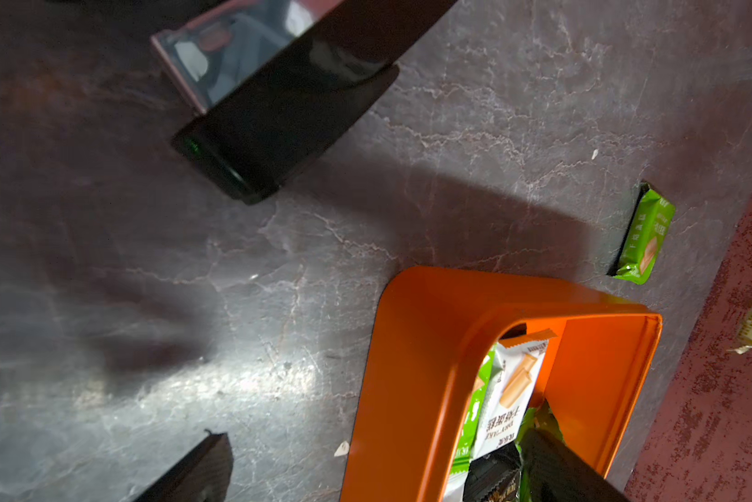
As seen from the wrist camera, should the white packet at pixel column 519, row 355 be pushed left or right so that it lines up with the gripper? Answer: Left
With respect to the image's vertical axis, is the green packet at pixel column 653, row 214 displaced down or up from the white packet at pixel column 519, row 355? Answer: Up
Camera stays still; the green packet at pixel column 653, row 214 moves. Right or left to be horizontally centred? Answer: Left
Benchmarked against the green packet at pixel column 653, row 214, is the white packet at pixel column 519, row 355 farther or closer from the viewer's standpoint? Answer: Closer
